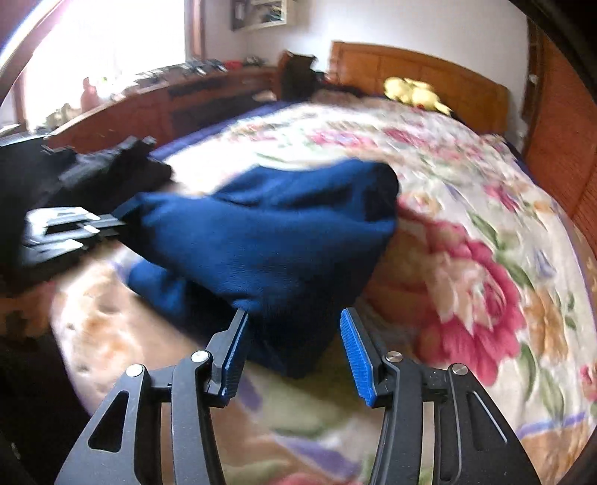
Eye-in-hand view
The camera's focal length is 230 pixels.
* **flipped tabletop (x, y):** Not in view.
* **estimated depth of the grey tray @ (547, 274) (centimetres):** Not in this picture.
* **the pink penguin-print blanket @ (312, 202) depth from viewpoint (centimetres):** Pink penguin-print blanket not found.
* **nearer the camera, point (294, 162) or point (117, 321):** point (117, 321)
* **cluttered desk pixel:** (168, 108)
